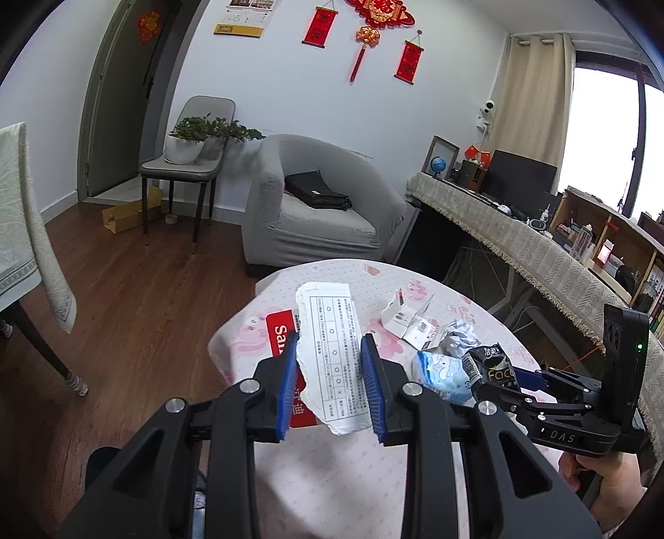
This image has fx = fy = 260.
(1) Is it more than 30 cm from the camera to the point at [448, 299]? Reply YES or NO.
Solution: YES
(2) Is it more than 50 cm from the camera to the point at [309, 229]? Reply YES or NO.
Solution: YES
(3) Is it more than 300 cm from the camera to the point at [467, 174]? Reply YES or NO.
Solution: NO
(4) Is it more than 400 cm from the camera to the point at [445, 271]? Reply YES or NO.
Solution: NO
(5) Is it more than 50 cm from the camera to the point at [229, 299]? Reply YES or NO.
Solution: YES
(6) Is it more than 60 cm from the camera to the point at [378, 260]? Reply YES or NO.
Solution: YES
